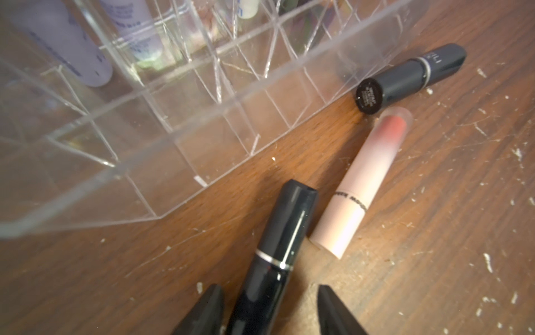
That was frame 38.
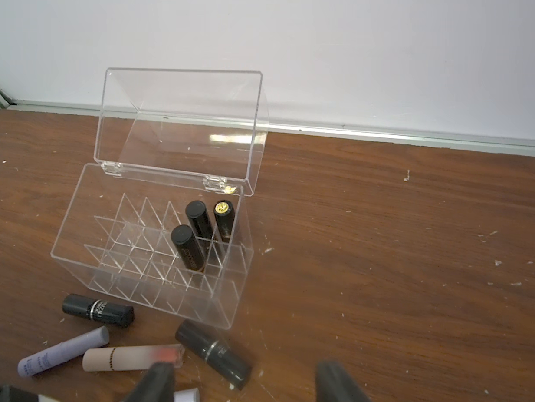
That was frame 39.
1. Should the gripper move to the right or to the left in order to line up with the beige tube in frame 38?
Right.
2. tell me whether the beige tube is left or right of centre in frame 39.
Left.
